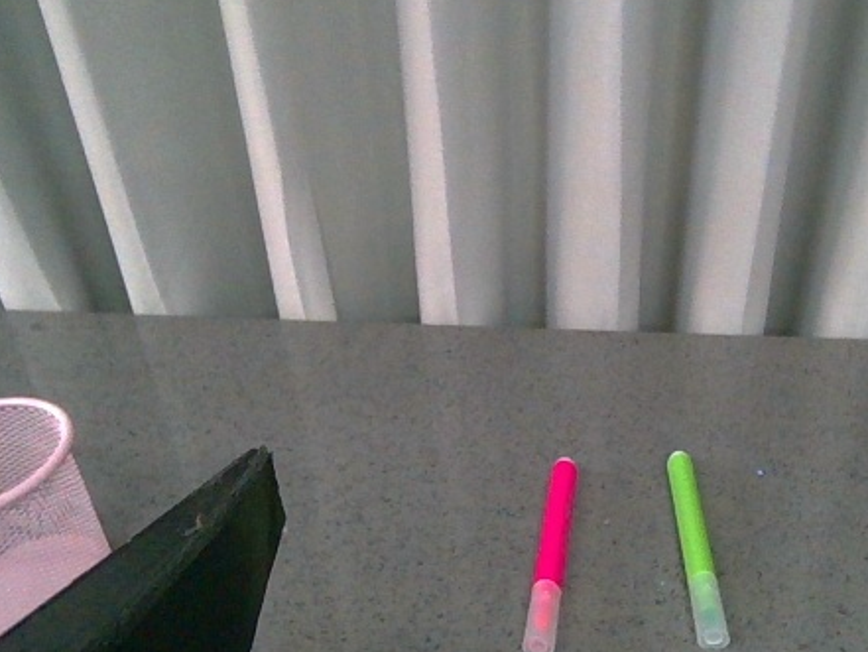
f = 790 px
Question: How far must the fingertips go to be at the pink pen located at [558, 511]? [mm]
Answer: 364 mm.

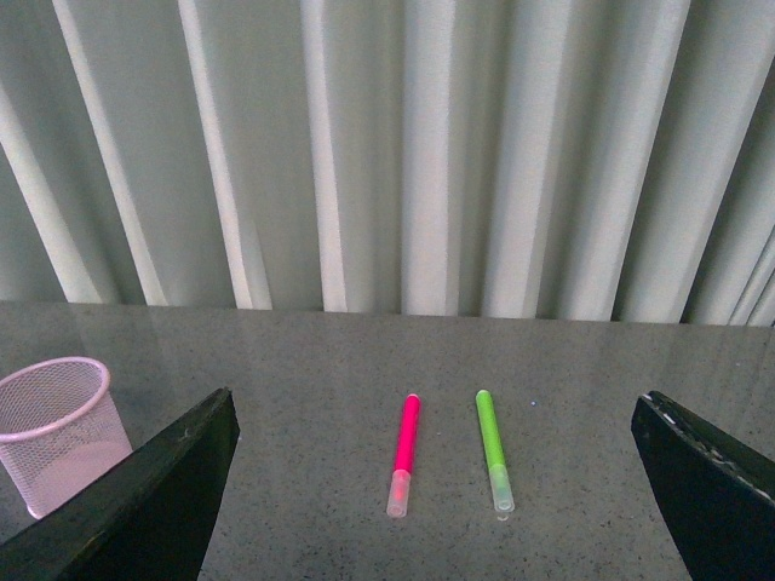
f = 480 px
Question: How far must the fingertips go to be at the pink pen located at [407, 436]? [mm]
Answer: 355 mm.

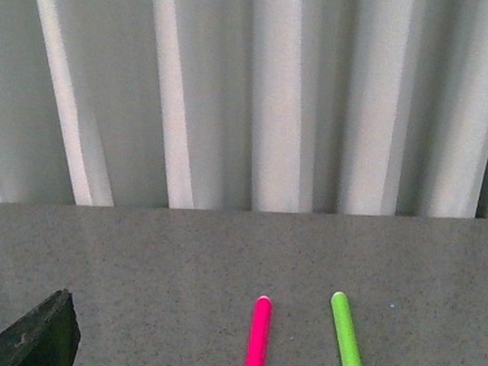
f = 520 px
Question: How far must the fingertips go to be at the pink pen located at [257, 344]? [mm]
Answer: 355 mm.

